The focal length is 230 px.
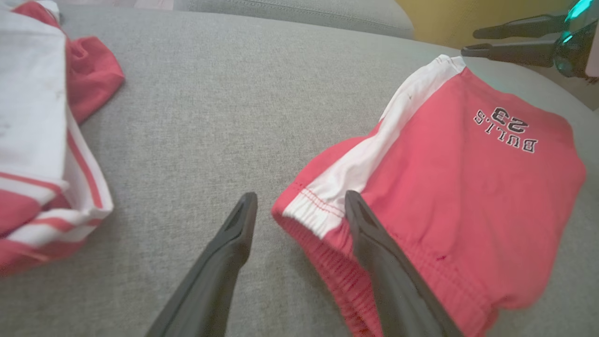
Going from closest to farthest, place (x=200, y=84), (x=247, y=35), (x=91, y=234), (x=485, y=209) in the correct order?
(x=91, y=234) → (x=485, y=209) → (x=200, y=84) → (x=247, y=35)

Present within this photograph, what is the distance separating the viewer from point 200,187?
0.427 ft

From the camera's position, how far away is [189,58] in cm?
19.5

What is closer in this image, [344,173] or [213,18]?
[344,173]

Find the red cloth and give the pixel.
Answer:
(449, 187)

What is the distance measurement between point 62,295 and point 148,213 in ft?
0.154

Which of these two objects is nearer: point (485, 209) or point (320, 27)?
point (485, 209)

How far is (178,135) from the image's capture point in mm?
146

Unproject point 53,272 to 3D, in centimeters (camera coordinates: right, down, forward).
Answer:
(-10.9, 4.1, 9.4)

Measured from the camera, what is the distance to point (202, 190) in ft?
0.424

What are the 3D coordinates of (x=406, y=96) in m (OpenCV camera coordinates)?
(0.085, -0.066, 0.181)

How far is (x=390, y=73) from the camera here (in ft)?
0.834

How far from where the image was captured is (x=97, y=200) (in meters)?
0.099

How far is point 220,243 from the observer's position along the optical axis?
0.076 m

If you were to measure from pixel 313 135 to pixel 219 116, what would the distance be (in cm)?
6.9

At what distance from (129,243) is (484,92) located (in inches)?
13.57

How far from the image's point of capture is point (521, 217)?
0.457 feet

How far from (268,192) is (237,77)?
113 mm
